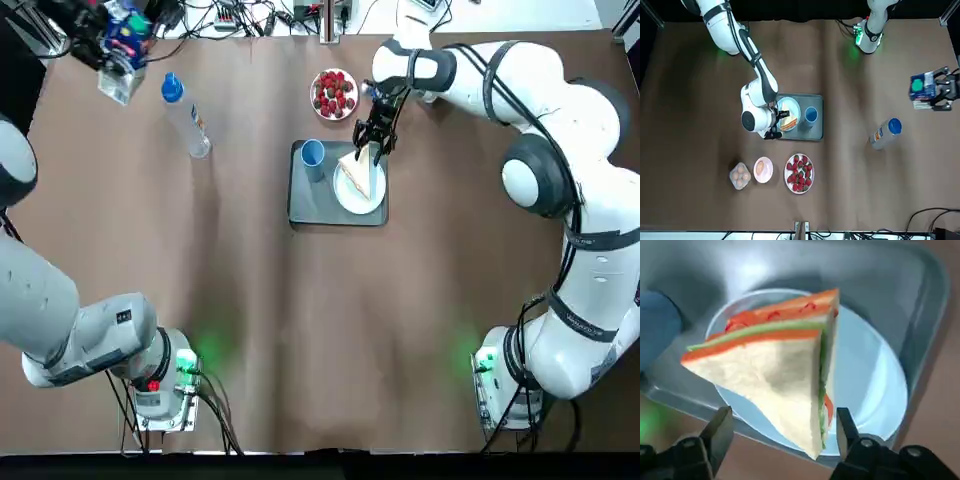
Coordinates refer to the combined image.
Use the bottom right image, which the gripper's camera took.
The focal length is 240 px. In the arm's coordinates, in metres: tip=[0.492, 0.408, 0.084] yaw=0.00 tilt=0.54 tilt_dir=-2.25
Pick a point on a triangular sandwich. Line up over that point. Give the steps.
Triangular sandwich: pixel (773, 366)
Spot straight below the gripper: (792, 402)
Gap right in the picture ~ -0.010 m
Gap up in the picture ~ 0.031 m
Picture right, in the arm's axes = (cos(yaw), sin(yaw)) = (cos(0.00), sin(0.00)) = (1.000, 0.000)
Picture up, in the arm's axes = (-sin(yaw), cos(yaw)) = (0.000, 1.000)
Move = gap right * picture right + gap up * picture up = -0.010 * (1.000, 0.000) + 0.031 * (0.000, 1.000) = (-0.010, 0.031) m
Target = tip + move = (0.492, 0.408) + (-0.010, 0.031) = (0.482, 0.439) m
Length of the move = sqrt((-0.010)**2 + 0.031**2) = 0.033 m
Lined up before moving (within 0.02 m)? 0.033 >= 0.02, so no
